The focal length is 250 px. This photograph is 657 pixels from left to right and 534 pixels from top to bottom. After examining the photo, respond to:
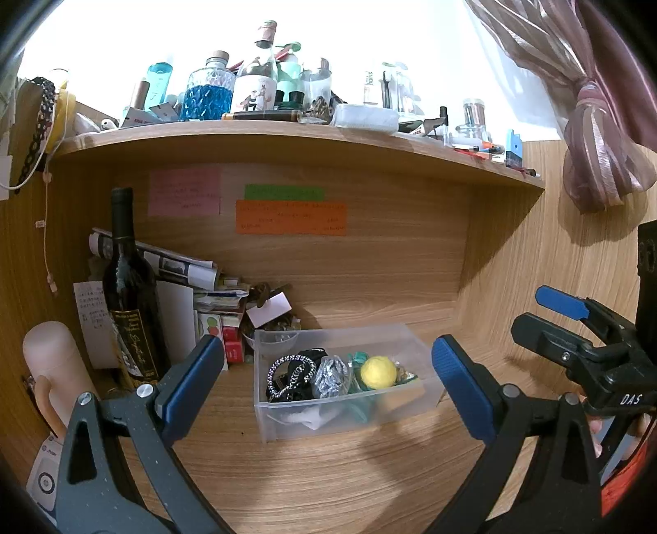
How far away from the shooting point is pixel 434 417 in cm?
29.3

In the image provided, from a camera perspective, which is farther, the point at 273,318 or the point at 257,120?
the point at 273,318

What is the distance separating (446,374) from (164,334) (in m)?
0.316

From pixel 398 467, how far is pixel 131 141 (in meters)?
0.461

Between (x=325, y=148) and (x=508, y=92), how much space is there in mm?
523

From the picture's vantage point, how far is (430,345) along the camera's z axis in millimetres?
486

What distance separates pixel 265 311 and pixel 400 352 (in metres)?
0.249

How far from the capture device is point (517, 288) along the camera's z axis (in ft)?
1.320

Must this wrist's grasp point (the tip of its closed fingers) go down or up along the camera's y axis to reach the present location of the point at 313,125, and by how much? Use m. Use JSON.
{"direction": "up", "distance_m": 0.170}

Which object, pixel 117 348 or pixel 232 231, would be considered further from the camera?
pixel 232 231

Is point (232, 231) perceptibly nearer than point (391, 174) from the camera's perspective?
Yes

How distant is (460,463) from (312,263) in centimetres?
41.8

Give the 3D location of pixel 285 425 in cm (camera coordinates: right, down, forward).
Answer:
(-4.8, 18.2, 24.3)

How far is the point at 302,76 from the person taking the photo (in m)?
0.300

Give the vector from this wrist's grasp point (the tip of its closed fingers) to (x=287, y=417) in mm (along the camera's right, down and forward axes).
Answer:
(-44, 132, 108)

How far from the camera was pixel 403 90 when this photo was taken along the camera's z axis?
393 millimetres

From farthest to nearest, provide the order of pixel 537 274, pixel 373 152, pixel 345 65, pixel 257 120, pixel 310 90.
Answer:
pixel 345 65
pixel 537 274
pixel 310 90
pixel 373 152
pixel 257 120

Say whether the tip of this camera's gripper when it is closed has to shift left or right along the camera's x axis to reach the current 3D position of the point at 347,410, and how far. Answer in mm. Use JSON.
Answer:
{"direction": "right", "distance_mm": 23}

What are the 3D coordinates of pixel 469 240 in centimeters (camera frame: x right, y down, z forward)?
(34.6, -6.3, 54.7)

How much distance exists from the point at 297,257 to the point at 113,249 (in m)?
0.325

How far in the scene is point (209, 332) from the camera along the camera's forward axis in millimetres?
353

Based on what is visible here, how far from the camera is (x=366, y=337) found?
16.43 inches

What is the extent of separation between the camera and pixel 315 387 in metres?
0.258

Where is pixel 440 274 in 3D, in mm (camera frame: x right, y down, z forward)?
(271, 20, 565)

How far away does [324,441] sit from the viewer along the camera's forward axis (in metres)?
0.259

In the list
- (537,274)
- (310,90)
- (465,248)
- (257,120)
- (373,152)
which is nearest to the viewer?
(257,120)

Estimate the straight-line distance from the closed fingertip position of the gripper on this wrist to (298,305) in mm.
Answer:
374
